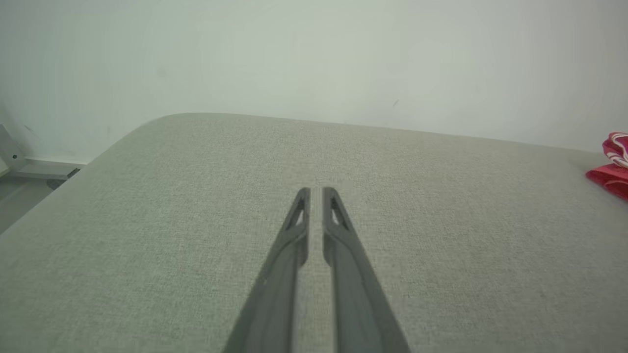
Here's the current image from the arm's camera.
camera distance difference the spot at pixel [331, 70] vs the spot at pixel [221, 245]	349 mm
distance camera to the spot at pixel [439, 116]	608 mm
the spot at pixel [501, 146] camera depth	414 mm
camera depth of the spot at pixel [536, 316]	170 mm
